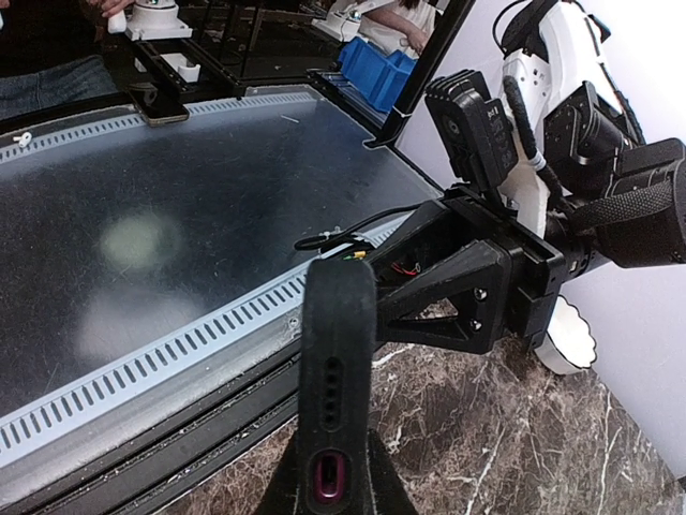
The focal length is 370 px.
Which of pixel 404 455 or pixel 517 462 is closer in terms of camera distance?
pixel 404 455

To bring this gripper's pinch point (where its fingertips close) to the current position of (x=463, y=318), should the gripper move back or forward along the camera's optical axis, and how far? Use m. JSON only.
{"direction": "forward", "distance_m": 0.095}

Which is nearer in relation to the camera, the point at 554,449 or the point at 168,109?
the point at 554,449

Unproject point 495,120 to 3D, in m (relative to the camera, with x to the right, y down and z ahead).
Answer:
(0.071, -0.060, 0.143)

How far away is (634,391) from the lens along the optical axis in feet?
1.66

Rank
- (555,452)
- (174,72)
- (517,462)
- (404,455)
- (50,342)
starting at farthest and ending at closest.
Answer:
1. (174,72)
2. (555,452)
3. (517,462)
4. (404,455)
5. (50,342)

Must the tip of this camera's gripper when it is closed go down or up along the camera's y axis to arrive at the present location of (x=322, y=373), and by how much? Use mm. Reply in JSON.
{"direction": "up", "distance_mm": 33}

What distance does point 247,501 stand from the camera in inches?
9.69

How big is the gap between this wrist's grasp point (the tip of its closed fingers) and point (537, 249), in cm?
13.6

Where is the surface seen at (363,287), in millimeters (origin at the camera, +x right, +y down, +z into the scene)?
(5, 5, 59)

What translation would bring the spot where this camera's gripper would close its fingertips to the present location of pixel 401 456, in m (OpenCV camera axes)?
(0.066, 0.141, 0.224)

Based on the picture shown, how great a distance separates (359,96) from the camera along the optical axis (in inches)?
31.96

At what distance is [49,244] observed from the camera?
0.31 metres

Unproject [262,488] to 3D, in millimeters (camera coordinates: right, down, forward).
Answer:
(-58, 189, 258)

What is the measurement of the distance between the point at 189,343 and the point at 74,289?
13.1 centimetres

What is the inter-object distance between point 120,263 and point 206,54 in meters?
0.54

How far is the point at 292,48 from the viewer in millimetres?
3124

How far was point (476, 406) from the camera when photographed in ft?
1.27

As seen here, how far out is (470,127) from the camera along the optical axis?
5.62 inches

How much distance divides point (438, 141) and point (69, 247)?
2.050 ft

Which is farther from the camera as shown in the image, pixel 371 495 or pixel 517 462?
pixel 517 462

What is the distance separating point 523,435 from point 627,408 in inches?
14.78

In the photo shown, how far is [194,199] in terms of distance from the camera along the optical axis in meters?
0.43

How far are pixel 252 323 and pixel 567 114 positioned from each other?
334 millimetres

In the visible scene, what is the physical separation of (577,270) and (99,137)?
576mm

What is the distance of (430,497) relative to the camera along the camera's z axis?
29.7 cm

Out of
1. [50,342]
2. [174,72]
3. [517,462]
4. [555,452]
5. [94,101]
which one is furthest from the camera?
[174,72]
